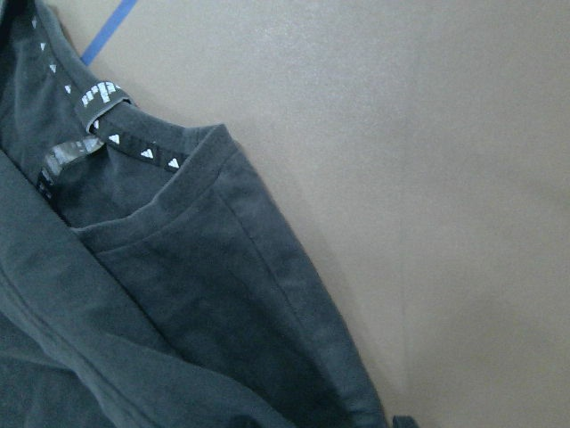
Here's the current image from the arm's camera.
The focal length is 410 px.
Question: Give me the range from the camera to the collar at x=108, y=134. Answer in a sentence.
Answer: I'd say 21.6 cm.

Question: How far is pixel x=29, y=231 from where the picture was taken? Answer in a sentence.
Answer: That's 20.3 cm.

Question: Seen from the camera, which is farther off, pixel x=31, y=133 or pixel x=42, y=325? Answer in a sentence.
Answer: Pixel x=31, y=133 is further.

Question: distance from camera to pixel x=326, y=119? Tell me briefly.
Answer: 18.4 cm, roughly.

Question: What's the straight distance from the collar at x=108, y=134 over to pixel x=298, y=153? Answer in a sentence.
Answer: It's about 10.5 cm.

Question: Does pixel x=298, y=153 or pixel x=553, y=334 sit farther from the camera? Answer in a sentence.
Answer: Pixel x=298, y=153, it's more distant.

